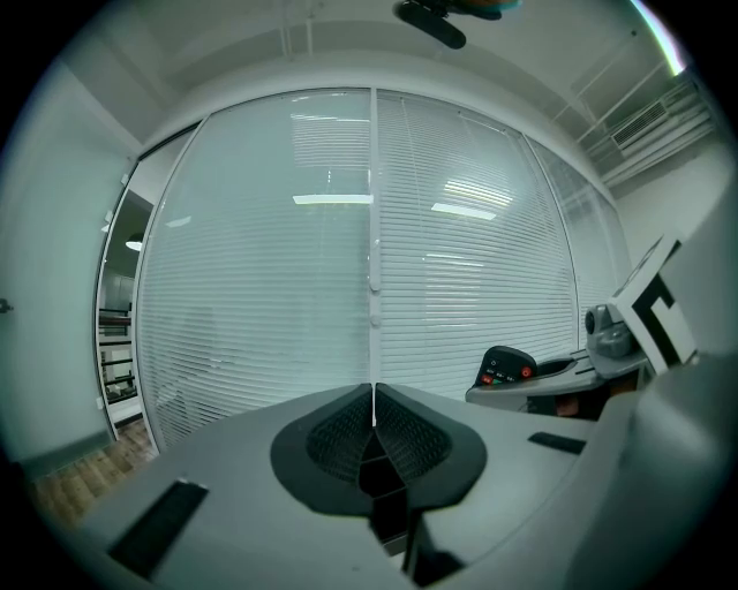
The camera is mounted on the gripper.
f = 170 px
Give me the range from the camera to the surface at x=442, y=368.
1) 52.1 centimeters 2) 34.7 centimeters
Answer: 1
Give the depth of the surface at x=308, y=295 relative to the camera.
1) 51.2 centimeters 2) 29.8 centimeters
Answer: 1
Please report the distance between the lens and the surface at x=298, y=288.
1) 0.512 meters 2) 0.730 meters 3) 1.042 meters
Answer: 1
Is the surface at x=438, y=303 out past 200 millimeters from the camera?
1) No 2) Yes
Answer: 2
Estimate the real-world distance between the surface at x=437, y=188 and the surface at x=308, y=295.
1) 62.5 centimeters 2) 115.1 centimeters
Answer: 1
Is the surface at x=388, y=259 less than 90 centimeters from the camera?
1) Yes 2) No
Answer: 1
